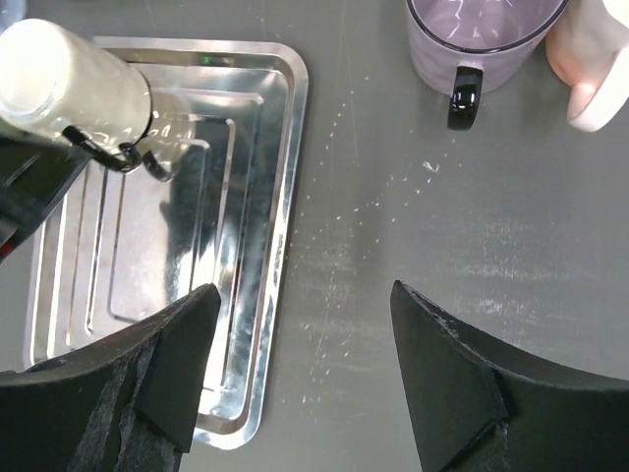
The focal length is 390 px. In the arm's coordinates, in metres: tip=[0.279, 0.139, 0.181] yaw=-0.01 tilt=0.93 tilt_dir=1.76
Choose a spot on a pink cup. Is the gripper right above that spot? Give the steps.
Pink cup: at (591, 68)
Where the gripper would land: (360, 270)
Gap right in the picture ≈ 0.145 m
Gap up in the picture ≈ 0.126 m
Picture right, in the arm's axes = (cos(yaw), sin(yaw)) = (cos(-0.01), sin(-0.01)) = (1.000, -0.010)
Picture up, in the arm's axes = (-sin(yaw), cos(yaw)) = (0.010, 1.000)
Move = gap right × picture right + gap up × picture up = 0.145 × (1.000, -0.010) + 0.126 × (0.010, 1.000) = (0.146, 0.125) m
Target = tip + move = (0.279, 0.139) + (0.146, 0.125) = (0.425, 0.264) m
Length of the move = √(0.146² + 0.125²) = 0.192 m
Lined up (within 0.02 m)? 0.192 ≥ 0.02, so no
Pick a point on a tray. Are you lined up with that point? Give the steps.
Tray: at (246, 197)
Where the gripper would land: (360, 270)
Gap right in the picture ≈ -0.098 m
Gap up in the picture ≈ 0.062 m
Picture right, in the arm's axes = (cos(yaw), sin(yaw)) = (cos(-0.01), sin(-0.01)) = (1.000, -0.010)
Picture up, in the arm's axes = (-sin(yaw), cos(yaw)) = (0.010, 1.000)
Move = gap right × picture right + gap up × picture up = -0.098 × (1.000, -0.010) + 0.062 × (0.010, 1.000) = (-0.097, 0.063) m
Target = tip + move = (0.279, 0.139) + (-0.097, 0.063) = (0.182, 0.202) m
Length of the move = √((-0.097)² + 0.063²) = 0.116 m
Lined up (within 0.02 m)? 0.116 ≥ 0.02, so no
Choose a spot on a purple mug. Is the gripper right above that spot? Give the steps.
Purple mug: at (482, 39)
Where the gripper would land: (360, 270)
Gap right in the picture ≈ 0.092 m
Gap up in the picture ≈ 0.176 m
Picture right, in the arm's axes = (cos(yaw), sin(yaw)) = (cos(-0.01), sin(-0.01)) = (1.000, -0.010)
Picture up, in the arm's axes = (-sin(yaw), cos(yaw)) = (0.010, 1.000)
Move = gap right × picture right + gap up × picture up = 0.092 × (1.000, -0.010) + 0.176 × (0.010, 1.000) = (0.094, 0.175) m
Target = tip + move = (0.279, 0.139) + (0.094, 0.175) = (0.373, 0.314) m
Length of the move = √(0.094² + 0.175²) = 0.199 m
Lined up (within 0.02 m)? 0.199 ≥ 0.02, so no
